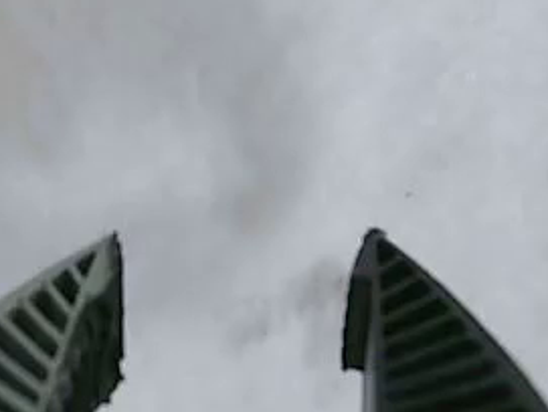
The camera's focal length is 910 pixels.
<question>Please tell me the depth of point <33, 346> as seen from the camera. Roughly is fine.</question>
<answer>~4 in.</answer>
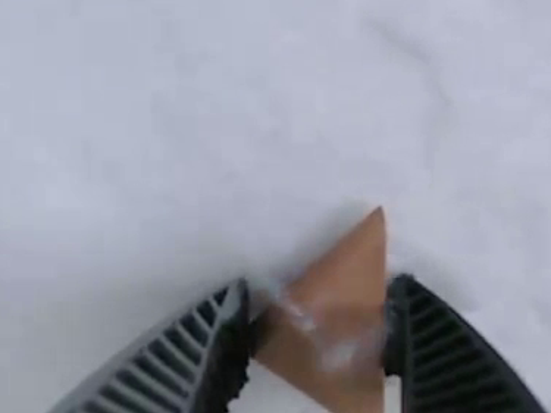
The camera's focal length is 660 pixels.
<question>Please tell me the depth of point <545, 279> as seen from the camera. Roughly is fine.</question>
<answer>~5 in.</answer>
